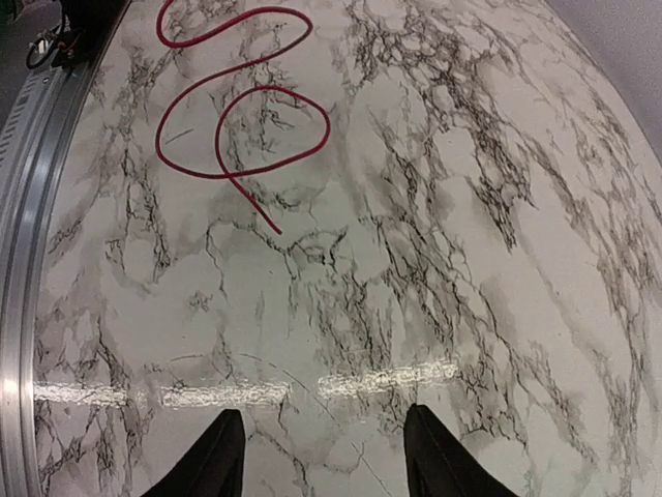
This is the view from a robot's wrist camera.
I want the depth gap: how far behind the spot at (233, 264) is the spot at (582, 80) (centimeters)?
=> About 12.4cm.
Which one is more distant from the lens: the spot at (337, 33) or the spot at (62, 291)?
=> The spot at (337, 33), by depth.
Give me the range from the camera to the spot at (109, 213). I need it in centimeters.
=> I'd estimate 25.4cm.
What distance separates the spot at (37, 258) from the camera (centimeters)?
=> About 23.7cm.
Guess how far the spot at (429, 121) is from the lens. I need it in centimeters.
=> 30.5cm from the camera.
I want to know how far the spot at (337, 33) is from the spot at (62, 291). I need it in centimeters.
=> That's roughly 37.3cm.
